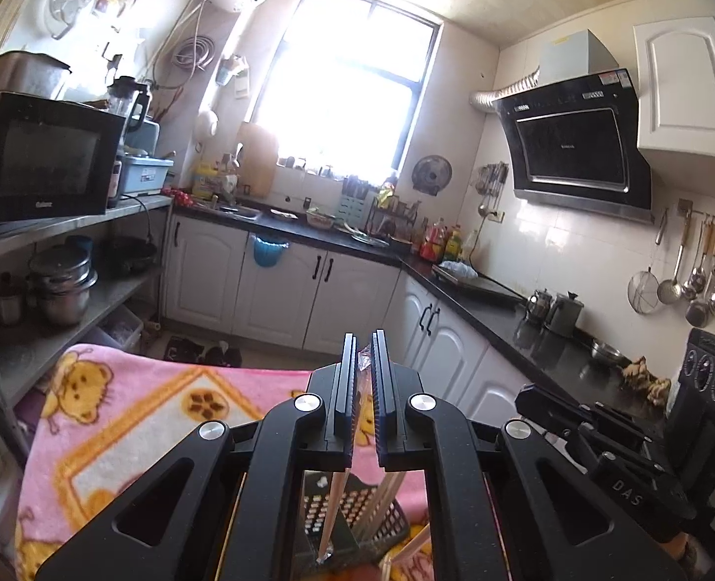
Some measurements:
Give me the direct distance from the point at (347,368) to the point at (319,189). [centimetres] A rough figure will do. Estimated: 199 centimetres.
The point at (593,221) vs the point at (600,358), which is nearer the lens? That's the point at (600,358).
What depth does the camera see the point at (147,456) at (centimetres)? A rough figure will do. Close to 33 centimetres.
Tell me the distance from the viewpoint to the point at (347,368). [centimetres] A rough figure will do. About 10 centimetres.
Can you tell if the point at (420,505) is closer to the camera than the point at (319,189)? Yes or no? Yes.
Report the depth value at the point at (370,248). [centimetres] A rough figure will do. It's about 164 centimetres away.
